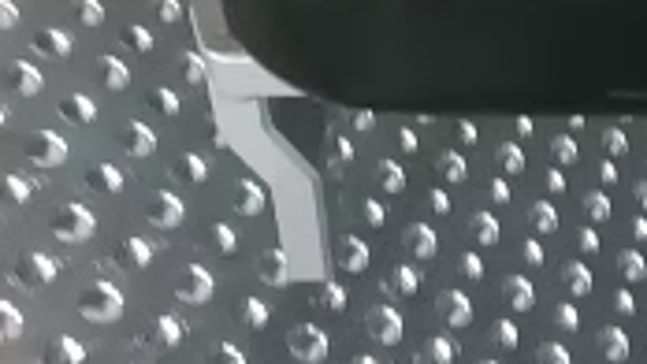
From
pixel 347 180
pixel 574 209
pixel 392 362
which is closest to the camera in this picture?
pixel 392 362

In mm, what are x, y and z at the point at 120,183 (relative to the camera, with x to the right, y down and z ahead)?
(-45, 0, 258)

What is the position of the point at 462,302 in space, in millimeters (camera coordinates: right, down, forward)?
(34, 29, 272)

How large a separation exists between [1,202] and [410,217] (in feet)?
0.311

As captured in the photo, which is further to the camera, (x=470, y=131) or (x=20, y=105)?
(x=470, y=131)

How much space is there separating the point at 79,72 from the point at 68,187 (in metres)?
0.033

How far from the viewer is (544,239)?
0.291m

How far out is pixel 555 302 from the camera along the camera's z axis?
0.281m

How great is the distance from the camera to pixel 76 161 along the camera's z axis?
257mm

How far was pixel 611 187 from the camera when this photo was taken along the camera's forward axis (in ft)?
1.024

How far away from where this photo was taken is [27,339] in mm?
229

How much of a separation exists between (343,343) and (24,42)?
0.335 feet

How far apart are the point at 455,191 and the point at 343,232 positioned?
0.121 ft

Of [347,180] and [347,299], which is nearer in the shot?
[347,299]

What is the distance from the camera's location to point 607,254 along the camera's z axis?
29.6 centimetres

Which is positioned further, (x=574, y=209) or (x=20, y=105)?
(x=574, y=209)

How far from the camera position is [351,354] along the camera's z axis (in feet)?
0.824

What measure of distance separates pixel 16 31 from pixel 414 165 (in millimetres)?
100

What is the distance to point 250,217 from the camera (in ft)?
0.868

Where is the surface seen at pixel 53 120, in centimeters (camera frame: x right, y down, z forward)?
(-6.0, -1.4, 26.2)

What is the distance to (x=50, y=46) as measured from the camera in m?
0.278

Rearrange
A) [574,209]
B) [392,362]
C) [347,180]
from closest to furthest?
[392,362]
[347,180]
[574,209]

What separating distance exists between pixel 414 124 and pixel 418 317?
0.059 metres
